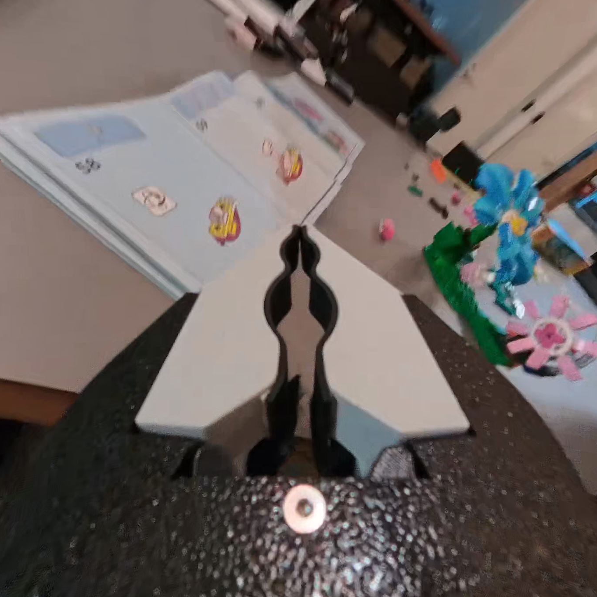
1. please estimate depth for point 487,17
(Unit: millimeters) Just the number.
3343
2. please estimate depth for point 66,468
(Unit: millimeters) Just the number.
61
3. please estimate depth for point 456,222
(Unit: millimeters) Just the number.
521
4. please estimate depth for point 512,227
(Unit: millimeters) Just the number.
322
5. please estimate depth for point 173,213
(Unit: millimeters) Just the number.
167
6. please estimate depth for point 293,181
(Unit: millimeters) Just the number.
248
